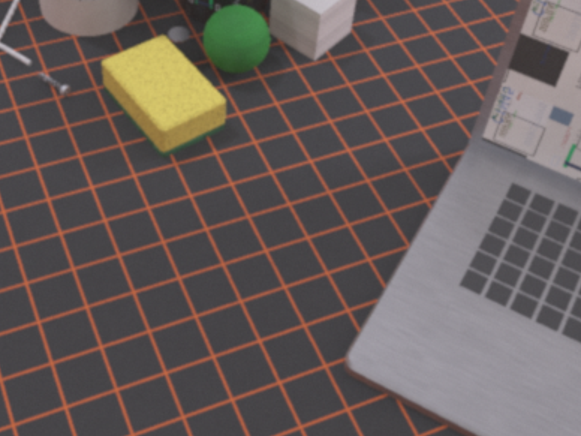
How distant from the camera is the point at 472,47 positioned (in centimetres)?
87.5

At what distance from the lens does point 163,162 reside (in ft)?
2.501

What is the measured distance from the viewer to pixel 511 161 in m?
0.777

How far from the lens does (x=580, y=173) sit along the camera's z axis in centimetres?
75.4

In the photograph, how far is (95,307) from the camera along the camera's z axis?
2.220 ft

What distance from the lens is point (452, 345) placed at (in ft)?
2.194

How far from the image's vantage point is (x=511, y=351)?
670 mm

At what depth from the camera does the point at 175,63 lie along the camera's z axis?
0.783 meters

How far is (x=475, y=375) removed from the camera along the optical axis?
0.656 metres
